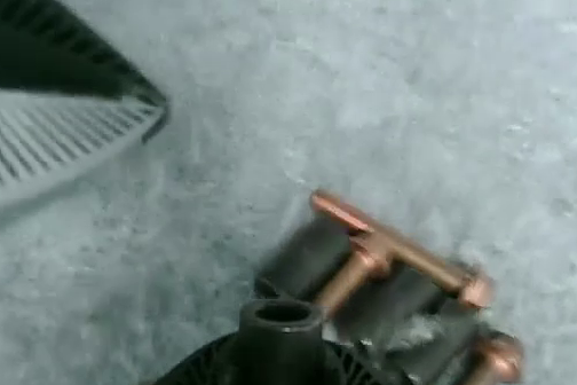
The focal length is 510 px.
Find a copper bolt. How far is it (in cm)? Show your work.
Position in the image: (471, 287)
Edge pixels: (310, 202), (490, 297)
Size in the image = √((490 − 310)² + (297 − 202)²) = 204 px
Real size ≈ 7.6 cm
Depth = focal length × real size ÷ size in the image = 510 × 7.6 ÷ 204 = 19.0 cm
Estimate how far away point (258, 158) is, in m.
0.209
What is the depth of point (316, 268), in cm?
17.8
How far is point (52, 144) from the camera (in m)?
0.102
